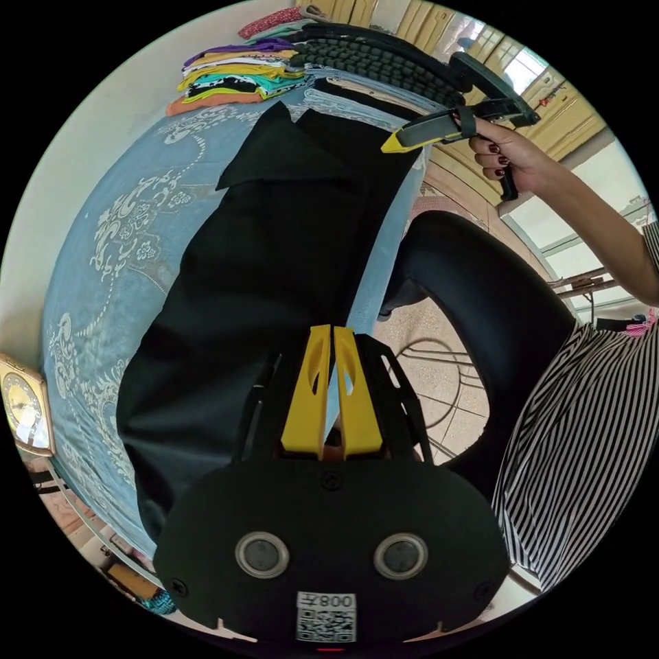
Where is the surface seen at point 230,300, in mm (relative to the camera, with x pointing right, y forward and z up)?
(-157, 265, 53)

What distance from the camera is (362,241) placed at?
1.004 ft

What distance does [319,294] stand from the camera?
0.946ft

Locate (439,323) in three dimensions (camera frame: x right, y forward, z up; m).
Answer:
(0.648, 1.074, 0.073)

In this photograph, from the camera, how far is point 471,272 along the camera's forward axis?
272 millimetres

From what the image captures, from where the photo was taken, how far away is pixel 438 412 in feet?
3.504

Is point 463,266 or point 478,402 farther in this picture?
point 478,402

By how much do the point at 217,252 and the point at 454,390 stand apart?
137.3 cm

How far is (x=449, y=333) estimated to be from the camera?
1.084 m

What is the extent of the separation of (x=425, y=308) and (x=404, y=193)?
2.707 ft

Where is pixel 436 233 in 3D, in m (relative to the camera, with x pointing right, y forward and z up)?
(0.196, 0.307, 0.196)

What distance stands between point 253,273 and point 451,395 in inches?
51.07

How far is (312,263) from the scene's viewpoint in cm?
29.0

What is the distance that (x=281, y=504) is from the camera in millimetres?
40

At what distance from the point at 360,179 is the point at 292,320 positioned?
312mm

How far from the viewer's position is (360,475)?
48 millimetres

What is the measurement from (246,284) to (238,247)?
0.070 meters

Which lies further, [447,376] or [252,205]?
[447,376]

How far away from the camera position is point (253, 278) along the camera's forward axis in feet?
0.895

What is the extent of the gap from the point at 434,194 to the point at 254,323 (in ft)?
5.561
